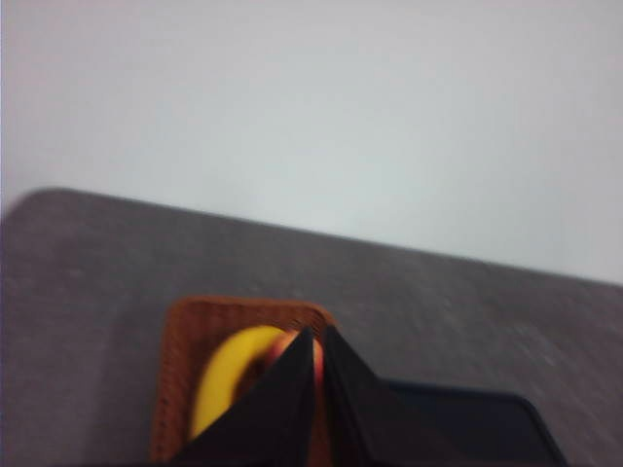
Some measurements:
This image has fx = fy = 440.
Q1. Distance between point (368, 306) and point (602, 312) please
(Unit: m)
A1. The distance is about 0.526 m.

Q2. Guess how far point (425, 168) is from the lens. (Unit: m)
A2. About 0.819 m from the camera.

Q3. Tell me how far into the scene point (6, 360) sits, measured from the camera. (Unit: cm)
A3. Roughly 45.8 cm.

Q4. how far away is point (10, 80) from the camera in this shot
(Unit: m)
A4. It's roughly 0.650 m from the lens.

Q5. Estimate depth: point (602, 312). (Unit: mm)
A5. The depth is 892 mm.

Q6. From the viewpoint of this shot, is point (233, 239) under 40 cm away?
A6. no

